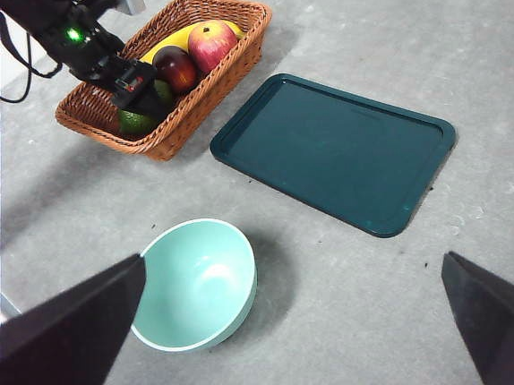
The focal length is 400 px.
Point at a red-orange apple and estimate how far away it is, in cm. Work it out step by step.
Location: (212, 43)
Edge pixels: (193, 59), (227, 23)
Apparent span = sqrt((227 - 193)^2 + (59 - 23)^2) = 50 px
Physical span: about 6.7 cm
Distance = focal length * physical span / apparent span = 400 * 6.7 / 50 = 53.6 cm
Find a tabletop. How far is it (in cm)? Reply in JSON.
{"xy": [501, 134], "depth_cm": 44.1}
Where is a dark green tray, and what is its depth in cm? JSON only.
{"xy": [336, 148], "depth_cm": 47.5}
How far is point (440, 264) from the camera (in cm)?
37.2
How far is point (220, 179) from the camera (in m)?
0.49
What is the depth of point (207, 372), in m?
0.36
